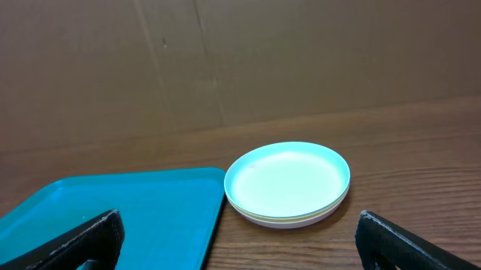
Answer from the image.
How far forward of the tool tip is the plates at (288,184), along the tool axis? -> Close to 0.237 m.
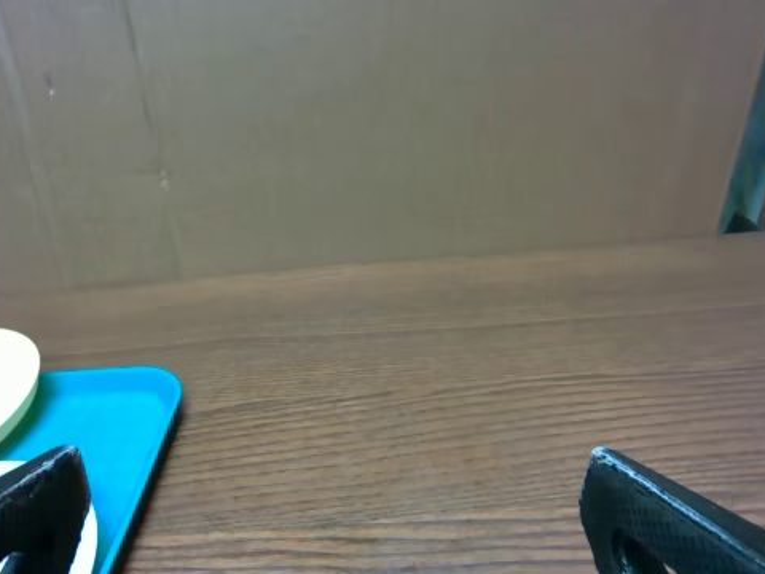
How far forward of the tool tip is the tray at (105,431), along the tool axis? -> Close to 0.232 m.
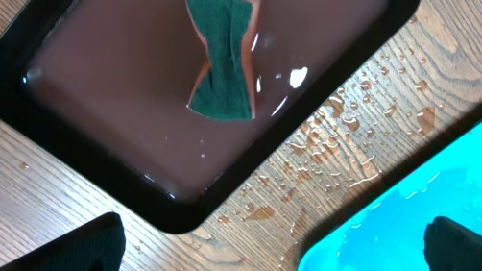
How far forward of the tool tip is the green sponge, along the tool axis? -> Close to 0.149 m.
